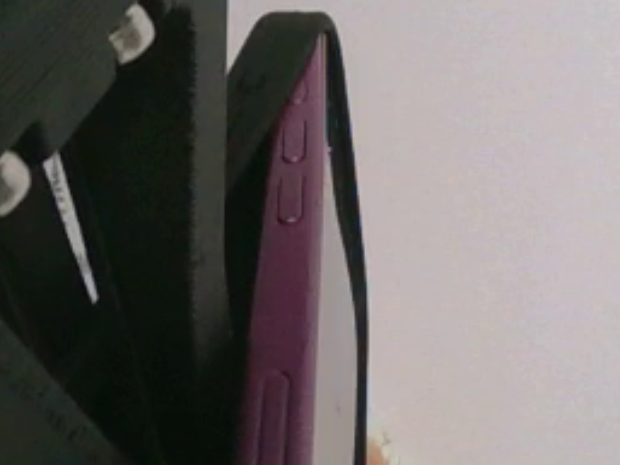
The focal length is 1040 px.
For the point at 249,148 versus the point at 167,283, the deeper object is the point at 249,148.
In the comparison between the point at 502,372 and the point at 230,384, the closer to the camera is the point at 230,384.
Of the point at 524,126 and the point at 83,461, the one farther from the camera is the point at 524,126.
